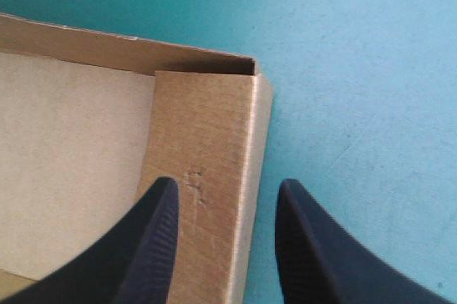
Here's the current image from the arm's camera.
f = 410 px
Give the distance from the end effector fingertips to the box at [73, 116].
A) 25.2cm
B) 54.3cm
Answer: A
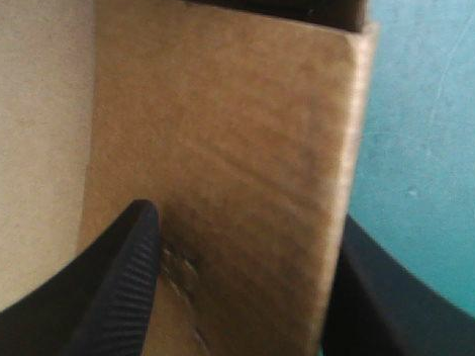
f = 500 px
Give the distance from the end effector fingertips to the box at [96, 69].
A) 8.8cm
B) 16.9cm
C) 32.6cm
D) 4.6cm
Answer: A
